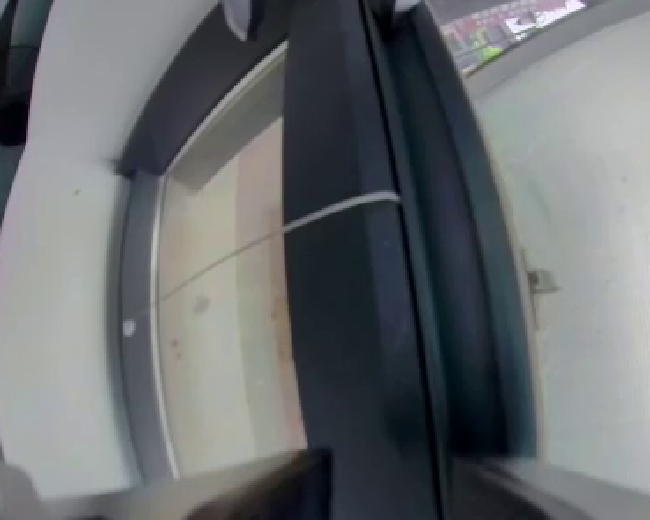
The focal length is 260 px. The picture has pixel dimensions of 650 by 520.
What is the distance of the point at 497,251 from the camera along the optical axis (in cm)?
9.8

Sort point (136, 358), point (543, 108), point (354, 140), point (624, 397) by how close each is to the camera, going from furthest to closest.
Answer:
point (136, 358), point (543, 108), point (624, 397), point (354, 140)

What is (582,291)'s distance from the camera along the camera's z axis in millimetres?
250

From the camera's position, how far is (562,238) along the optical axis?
285 millimetres

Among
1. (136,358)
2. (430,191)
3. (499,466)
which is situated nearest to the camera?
(499,466)

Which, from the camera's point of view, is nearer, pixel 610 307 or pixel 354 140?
pixel 354 140

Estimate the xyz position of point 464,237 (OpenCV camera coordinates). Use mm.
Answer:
(59, -12, 107)

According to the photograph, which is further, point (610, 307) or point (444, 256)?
point (610, 307)

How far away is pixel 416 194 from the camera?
4.88 inches

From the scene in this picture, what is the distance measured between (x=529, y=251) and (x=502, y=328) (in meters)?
0.330

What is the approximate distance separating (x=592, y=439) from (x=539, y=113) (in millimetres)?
508

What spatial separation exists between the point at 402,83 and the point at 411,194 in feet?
0.255

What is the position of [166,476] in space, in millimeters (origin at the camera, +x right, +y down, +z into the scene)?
(-393, 457, 454)

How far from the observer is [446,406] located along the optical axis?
92mm

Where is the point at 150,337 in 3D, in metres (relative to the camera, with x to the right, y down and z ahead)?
(-0.413, 0.159, 0.570)

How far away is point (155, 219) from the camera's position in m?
0.664

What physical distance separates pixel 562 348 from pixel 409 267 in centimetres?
33.6

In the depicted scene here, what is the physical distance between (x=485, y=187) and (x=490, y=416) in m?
0.101

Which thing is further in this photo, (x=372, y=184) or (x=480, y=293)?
(x=372, y=184)

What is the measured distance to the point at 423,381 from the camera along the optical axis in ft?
0.313

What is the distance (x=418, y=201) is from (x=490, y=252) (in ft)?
0.137

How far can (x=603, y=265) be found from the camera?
232mm

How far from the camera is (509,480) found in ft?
0.159
